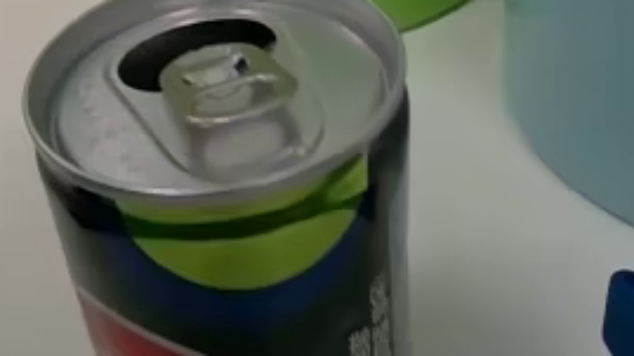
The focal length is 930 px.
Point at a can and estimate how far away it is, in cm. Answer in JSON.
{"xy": [229, 211], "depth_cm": 10.8}
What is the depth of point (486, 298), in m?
0.220
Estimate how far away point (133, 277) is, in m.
0.116
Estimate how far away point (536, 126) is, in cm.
25.6
